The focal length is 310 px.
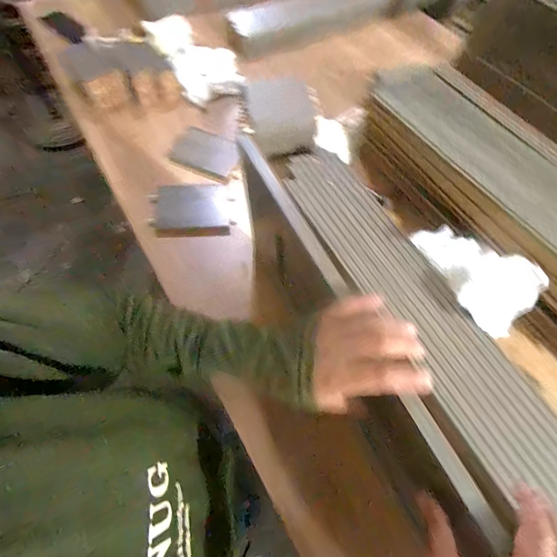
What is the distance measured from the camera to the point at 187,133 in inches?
29.96

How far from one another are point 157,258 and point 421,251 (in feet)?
1.712

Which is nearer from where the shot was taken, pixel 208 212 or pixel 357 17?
pixel 208 212

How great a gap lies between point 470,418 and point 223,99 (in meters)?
0.882

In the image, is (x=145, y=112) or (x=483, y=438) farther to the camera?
(x=145, y=112)

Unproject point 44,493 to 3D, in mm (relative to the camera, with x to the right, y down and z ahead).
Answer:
(-142, 130, 189)

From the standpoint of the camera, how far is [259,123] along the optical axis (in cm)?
71.9

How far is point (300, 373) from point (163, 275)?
0.466 m

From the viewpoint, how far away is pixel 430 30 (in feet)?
3.437

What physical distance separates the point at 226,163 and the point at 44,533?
0.686m

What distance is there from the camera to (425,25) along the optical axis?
1058 mm

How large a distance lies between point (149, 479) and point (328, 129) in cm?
76.1

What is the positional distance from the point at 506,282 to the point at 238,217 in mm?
527

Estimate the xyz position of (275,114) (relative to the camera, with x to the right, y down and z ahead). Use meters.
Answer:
(-0.007, -0.381, 0.727)

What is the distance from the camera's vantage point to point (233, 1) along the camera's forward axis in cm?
112.1

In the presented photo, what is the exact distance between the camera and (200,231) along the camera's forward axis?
2.120 feet

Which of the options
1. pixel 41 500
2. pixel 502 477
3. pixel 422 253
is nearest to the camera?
pixel 41 500

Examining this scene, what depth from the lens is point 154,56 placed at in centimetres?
83.3

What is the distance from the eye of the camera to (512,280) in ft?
1.752

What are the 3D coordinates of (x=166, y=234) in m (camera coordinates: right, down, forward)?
(-0.228, -0.090, 0.636)

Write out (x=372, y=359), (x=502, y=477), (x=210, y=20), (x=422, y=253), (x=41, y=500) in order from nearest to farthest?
(x=41, y=500), (x=372, y=359), (x=502, y=477), (x=422, y=253), (x=210, y=20)

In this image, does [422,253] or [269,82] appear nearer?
[422,253]

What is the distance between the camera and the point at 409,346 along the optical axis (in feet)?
0.897
